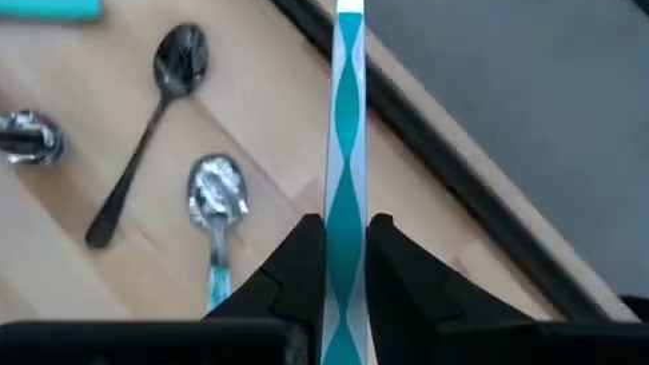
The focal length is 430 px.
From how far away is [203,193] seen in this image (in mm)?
299

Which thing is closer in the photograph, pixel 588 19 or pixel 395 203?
pixel 395 203

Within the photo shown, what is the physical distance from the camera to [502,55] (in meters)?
1.310

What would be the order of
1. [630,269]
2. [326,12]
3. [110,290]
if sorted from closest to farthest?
[110,290], [326,12], [630,269]

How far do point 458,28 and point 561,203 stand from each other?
0.589 m

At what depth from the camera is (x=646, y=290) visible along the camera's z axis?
4.142 ft

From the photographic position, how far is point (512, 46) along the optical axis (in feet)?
4.334

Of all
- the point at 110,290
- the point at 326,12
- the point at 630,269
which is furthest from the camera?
the point at 630,269

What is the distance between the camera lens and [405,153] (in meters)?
0.335

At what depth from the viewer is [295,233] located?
9.3 centimetres

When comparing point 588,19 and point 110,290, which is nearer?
point 110,290

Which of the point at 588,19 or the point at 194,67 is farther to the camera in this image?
the point at 588,19

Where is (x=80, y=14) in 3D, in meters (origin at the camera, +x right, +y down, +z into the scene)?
(-0.178, -0.123, 0.299)

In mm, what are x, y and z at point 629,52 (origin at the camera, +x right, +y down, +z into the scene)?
(961, -411, 1386)

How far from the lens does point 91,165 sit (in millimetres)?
296

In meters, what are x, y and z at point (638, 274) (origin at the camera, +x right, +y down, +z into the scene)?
(0.881, 0.257, 1.267)

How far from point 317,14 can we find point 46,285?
0.270m

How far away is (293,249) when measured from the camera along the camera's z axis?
0.275 ft

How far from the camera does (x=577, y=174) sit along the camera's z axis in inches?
50.59

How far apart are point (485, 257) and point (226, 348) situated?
327mm

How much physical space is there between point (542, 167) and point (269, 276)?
1356mm

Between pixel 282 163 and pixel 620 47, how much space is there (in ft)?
4.904

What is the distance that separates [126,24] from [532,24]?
53.28 inches
